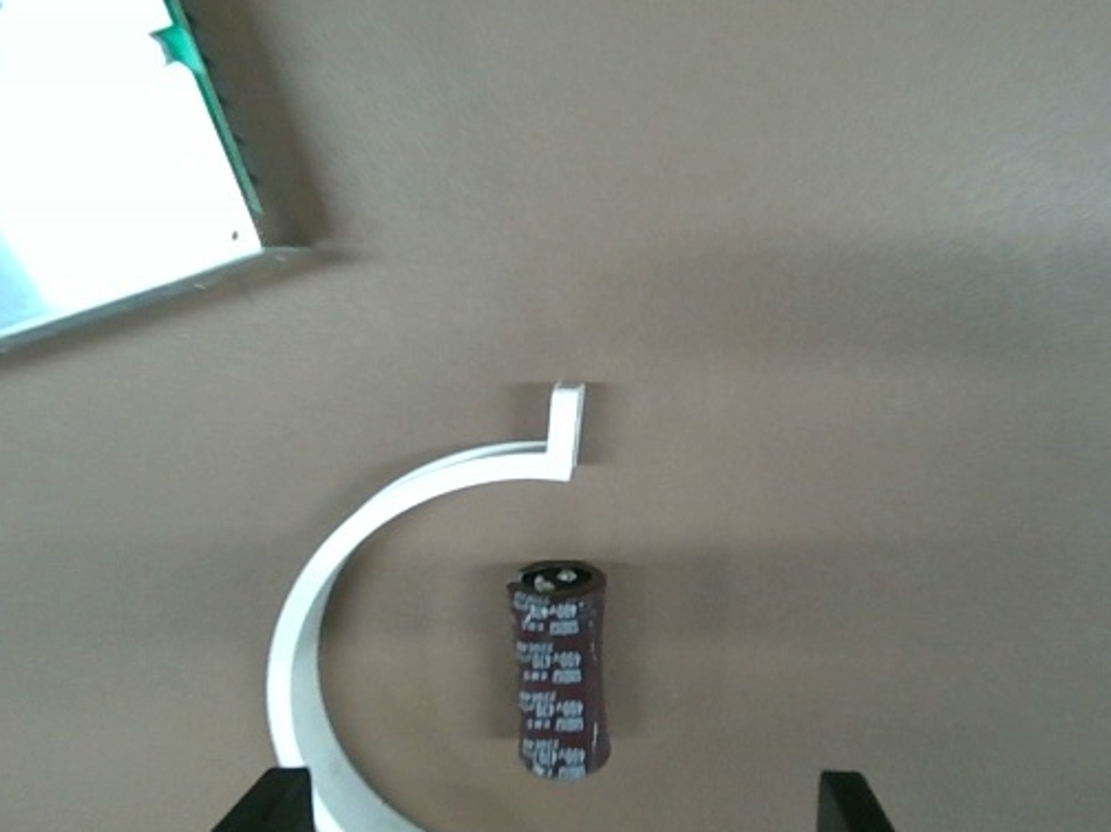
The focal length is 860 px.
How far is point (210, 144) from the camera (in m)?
0.199
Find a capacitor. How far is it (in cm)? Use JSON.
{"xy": [562, 667], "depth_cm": 25.2}
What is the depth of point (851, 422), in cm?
26.2
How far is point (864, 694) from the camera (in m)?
0.288
